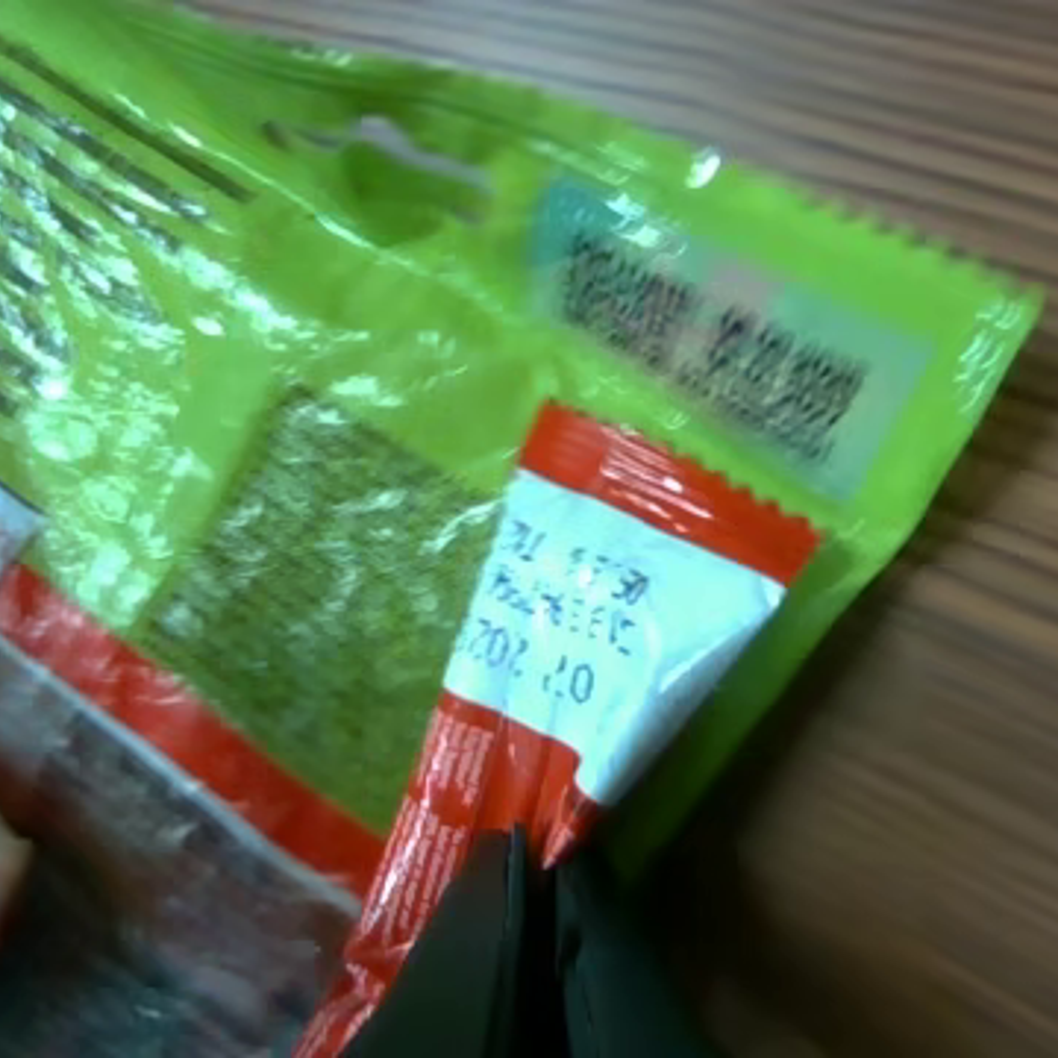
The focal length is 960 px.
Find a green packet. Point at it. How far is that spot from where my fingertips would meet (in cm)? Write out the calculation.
Where the fingertips would meet: pixel (538, 876), depth ≈ 9.5 cm
Green packet: pixel (271, 260), depth ≈ 11.0 cm
Ahead = object depth - fingertip depth = 11.0 - 9.5 = 1.5 cm
Right of the fingertips ≈ -3.1 cm
Down from the fingertips ≈ -6.6 cm
Total distance = √(ahead² + right² + down²) = √(1.5² + (-3.1)² + (-6.6)²) = 7.4 cm
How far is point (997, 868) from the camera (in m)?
0.088
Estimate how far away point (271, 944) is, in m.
0.109
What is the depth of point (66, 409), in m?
0.123
